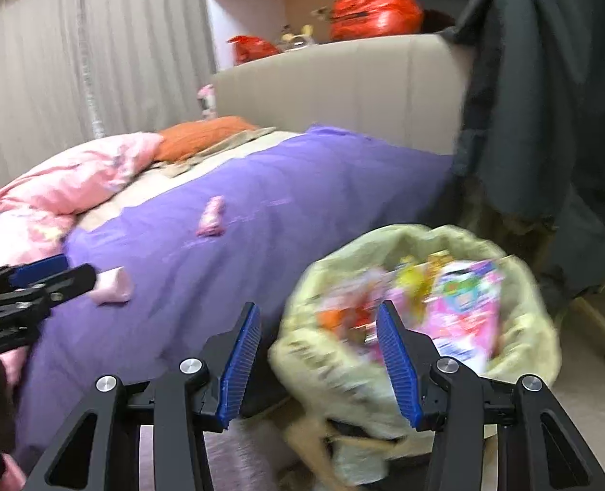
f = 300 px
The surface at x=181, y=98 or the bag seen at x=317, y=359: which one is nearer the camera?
bag seen at x=317, y=359
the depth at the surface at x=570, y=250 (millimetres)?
340
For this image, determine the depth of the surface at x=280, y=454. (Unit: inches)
18.0
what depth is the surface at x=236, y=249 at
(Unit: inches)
17.8
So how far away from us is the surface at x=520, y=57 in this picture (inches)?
13.2
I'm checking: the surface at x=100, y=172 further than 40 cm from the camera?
yes
